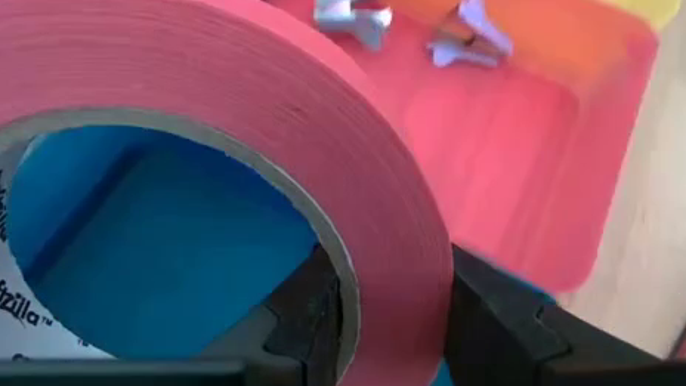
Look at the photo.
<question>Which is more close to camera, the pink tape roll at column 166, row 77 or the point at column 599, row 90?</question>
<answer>That's the pink tape roll at column 166, row 77.</answer>
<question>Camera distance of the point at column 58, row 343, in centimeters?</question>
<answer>I'd say 11.3cm.</answer>
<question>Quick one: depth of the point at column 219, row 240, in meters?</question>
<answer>Depth: 0.273m.</answer>
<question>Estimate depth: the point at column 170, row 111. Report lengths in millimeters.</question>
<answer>It's roughly 70mm from the lens.</answer>
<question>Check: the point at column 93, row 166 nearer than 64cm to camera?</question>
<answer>yes</answer>
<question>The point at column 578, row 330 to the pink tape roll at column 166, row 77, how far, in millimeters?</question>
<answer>It comes to 67mm.</answer>
